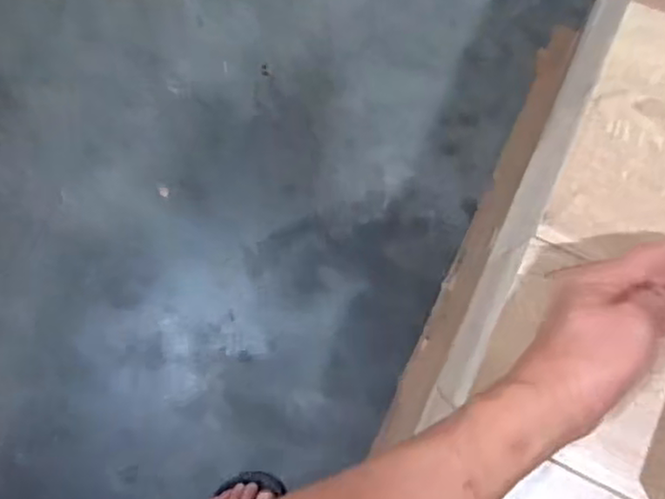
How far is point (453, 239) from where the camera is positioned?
45.44 inches

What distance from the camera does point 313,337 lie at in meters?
1.159

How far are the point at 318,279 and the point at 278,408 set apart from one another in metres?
0.217

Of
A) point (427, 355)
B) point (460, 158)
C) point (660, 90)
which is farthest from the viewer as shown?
point (460, 158)

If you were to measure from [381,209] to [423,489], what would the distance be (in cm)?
83.1

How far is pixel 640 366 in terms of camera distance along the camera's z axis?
0.388 meters

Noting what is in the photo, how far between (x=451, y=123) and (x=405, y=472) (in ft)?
2.903

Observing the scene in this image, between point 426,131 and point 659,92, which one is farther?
point 426,131

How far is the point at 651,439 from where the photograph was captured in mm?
476

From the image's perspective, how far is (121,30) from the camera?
123.8cm

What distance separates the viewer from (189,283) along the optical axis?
118.4 centimetres

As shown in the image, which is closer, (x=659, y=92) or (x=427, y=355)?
(x=659, y=92)

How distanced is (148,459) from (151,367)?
145 millimetres

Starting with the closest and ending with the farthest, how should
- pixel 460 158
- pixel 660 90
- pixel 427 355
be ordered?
pixel 660 90, pixel 427 355, pixel 460 158

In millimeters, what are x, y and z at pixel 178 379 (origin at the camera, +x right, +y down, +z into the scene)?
(-252, 204, 1190)

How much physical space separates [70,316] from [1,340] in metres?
0.143

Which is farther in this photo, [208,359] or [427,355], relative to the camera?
[208,359]

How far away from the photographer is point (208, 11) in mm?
1219

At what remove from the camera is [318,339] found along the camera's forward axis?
115.9 cm

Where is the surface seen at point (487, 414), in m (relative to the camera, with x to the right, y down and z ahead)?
(0.082, 0.084, 0.378)

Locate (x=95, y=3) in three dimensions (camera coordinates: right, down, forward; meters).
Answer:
(-0.449, -0.468, 1.257)

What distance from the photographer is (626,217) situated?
487 mm

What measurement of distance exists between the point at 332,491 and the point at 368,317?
814 mm
